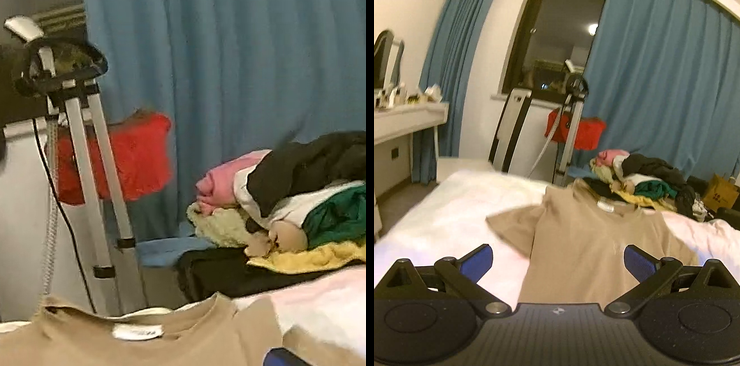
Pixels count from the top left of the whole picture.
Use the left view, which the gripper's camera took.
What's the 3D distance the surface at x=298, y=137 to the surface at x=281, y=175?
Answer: 1.2 feet
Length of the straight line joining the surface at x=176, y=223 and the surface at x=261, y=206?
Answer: 1.3 feet
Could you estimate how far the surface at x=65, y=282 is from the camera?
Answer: 6.0 feet
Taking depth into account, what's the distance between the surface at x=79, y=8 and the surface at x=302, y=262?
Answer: 3.8 feet
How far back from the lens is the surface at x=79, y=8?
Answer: 5.7 feet
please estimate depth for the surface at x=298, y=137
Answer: 5.1 feet
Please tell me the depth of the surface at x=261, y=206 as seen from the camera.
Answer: 4.1 feet
